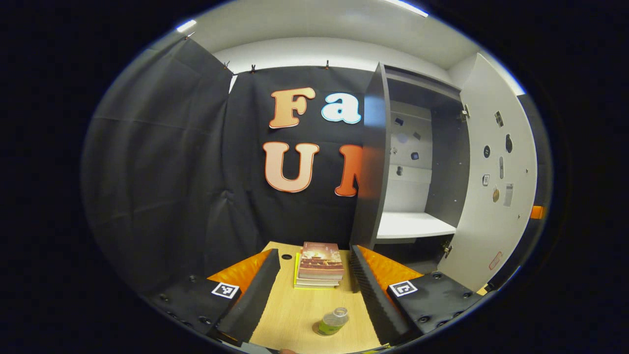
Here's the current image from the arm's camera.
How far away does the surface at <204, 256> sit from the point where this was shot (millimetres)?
approx. 595 mm
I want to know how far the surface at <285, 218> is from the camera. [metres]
approx. 0.891 m
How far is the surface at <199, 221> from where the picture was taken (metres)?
approx. 0.625 m
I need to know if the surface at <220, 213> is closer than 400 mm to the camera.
no
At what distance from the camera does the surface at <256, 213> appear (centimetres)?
approx. 93.0 cm
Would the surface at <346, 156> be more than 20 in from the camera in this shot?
yes
